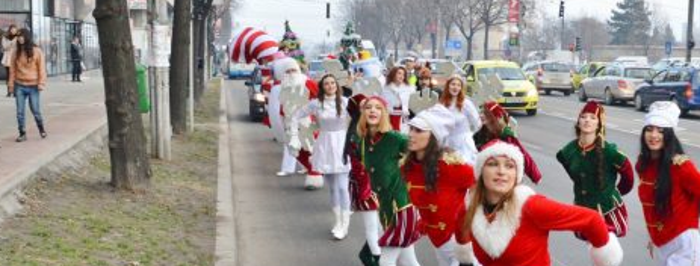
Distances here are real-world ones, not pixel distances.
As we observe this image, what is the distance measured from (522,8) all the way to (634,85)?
33.4 meters

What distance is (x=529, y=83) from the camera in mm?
33219

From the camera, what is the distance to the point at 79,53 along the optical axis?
43332mm

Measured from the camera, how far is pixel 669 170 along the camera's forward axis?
661 cm

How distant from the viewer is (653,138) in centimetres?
671

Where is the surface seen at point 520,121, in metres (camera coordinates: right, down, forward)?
(4.32, -0.29, 30.35)

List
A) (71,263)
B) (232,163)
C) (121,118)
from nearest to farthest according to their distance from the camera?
1. (71,263)
2. (121,118)
3. (232,163)

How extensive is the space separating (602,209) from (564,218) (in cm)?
296

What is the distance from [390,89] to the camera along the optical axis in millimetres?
15780

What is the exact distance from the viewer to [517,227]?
16.4 ft

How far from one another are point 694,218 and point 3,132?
13554 mm

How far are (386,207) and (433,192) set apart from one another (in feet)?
2.79

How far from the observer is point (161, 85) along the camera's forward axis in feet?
57.0

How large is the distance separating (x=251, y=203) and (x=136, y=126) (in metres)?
2.02

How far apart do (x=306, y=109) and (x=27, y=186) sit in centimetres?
333

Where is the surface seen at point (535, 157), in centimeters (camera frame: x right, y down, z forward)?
(314, 42, 2020)

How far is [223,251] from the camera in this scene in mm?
10532

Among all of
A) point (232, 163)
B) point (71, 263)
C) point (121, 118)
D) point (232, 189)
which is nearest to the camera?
point (71, 263)

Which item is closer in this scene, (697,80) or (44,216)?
(44,216)

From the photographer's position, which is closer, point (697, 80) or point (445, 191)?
point (445, 191)

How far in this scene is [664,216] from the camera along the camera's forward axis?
21.6 feet

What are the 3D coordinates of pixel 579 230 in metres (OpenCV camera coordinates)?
(0.97, 0.41, 5.06)
